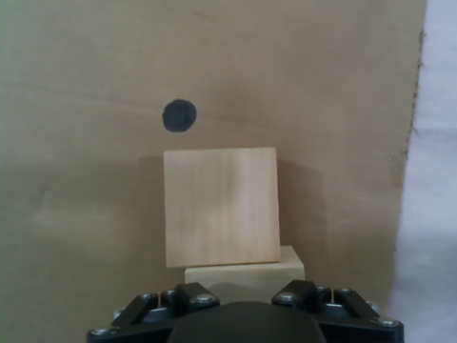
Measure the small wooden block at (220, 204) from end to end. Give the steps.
Physical size: about 5.1 cm
Opposite edges: (219, 150), (223, 264)
Apparent size = sqrt((223 - 219)^2 + (264 - 150)^2) = 114 px
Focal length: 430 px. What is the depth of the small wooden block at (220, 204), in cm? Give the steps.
Distance = focal length * physical size / apparent size = 430 * 5.1 / 114 = 19.2 cm
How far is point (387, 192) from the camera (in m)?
0.295
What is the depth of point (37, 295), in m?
0.274
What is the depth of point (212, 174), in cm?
19.3
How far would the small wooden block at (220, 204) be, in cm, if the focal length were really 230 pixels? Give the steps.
Distance = focal length * physical size / apparent size = 230 * 5.1 / 114 = 10.3 cm
